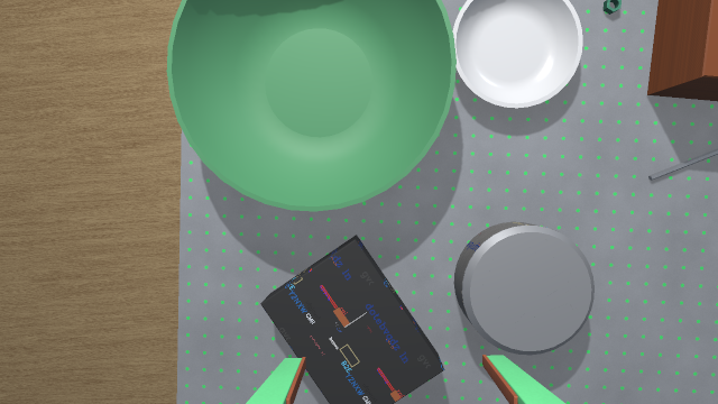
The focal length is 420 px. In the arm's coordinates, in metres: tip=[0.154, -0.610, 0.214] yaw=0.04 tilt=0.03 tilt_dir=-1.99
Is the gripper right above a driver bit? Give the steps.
Driver bit: at (683, 164)
Spot straight below the gripper: (383, 288)
Offset right in the image ≈ 0.213 m
Offset up in the image ≈ 0.078 m
Image right, in the arm's axes = (cos(yaw), sin(yaw)) = (cos(0.04), sin(0.04)) = (0.999, 0.040)
Image up, in the arm's axes = (-sin(yaw), cos(yaw)) = (-0.040, 0.999)
Move = offset right * image right + offset up * image up = 0.213 * (0.999, 0.040) + 0.078 * (-0.040, 0.999) = (0.210, 0.086) m
Goal = tip + move = (0.154, -0.610) + (0.210, 0.086) = (0.364, -0.524) m
Distance to move = sqrt(0.210^2 + 0.086^2) = 0.227 m
Lined up (within 0.02 m)? 0.227 >= 0.02, so no
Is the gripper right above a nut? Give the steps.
Nut: at (609, 8)
Spot straight below the gripper: (383, 288)
Offset right in the image ≈ 0.161 m
Offset up in the image ≈ 0.187 m
Image right, in the arm's axes = (cos(yaw), sin(yaw)) = (cos(0.04), sin(0.04)) = (0.999, 0.040)
Image up, in the arm's axes = (-sin(yaw), cos(yaw)) = (-0.040, 0.999)
Move = offset right * image right + offset up * image up = 0.161 * (0.999, 0.040) + 0.187 * (-0.040, 0.999) = (0.153, 0.193) m
Goal = tip + move = (0.154, -0.610) + (0.153, 0.193) = (0.307, -0.417) m
Distance to move = sqrt(0.153^2 + 0.193^2) = 0.246 m
Lined up (within 0.02 m)? 0.246 >= 0.02, so no
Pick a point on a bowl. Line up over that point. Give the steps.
Bowl: at (311, 93)
Spot straight below the gripper: (383, 288)
Offset right in the image ≈ -0.048 m
Offset up in the image ≈ 0.134 m
Image right, in the arm's axes = (cos(yaw), sin(yaw)) = (cos(0.04), sin(0.04)) = (0.999, 0.040)
Image up, in the arm's axes = (-sin(yaw), cos(yaw)) = (-0.040, 0.999)
Move = offset right * image right + offset up * image up = -0.048 * (0.999, 0.040) + 0.134 * (-0.040, 0.999) = (-0.053, 0.132) m
Goal = tip + move = (0.154, -0.610) + (-0.053, 0.132) = (0.101, -0.478) m
Distance to move = sqrt((-0.053)^2 + 0.132^2) = 0.142 m
Lined up already (within 0.02 m)? 0.142 >= 0.02, so no
